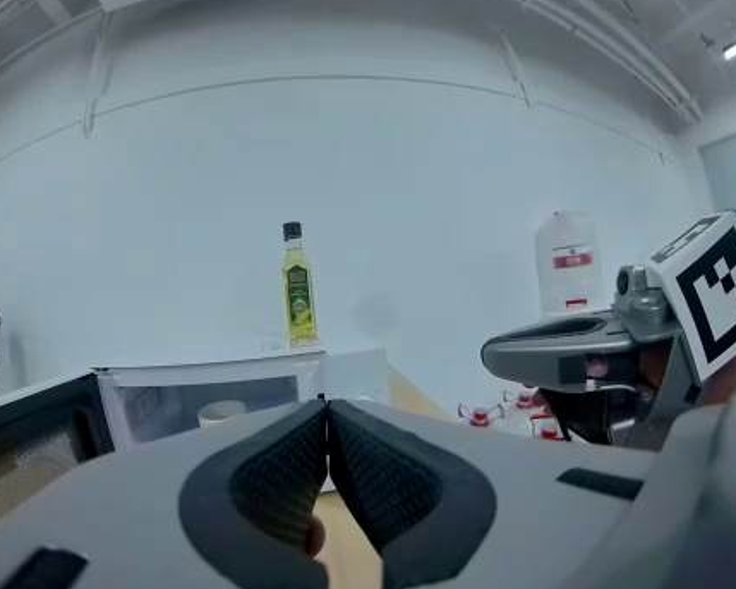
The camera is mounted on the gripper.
**Question:** depth from camera for the spot at pixel column 464, row 136
(Unit: inches)
**Answer:** About 47.8 inches from the camera.

**Question:** Could you tell me how far apart the spot at pixel column 397, row 263 and the spot at pixel column 227, row 256 really are? (Unit: inches)
**Answer:** That's roughly 28.0 inches.

**Question:** The spot at pixel column 446, row 443 vs the spot at pixel column 172, row 91: is the first one nearer the camera?
**Answer:** yep

**Question:** What's the z-distance of the spot at pixel column 355, row 141 from the camera? (Unit: inches)
**Answer:** About 42.0 inches from the camera.

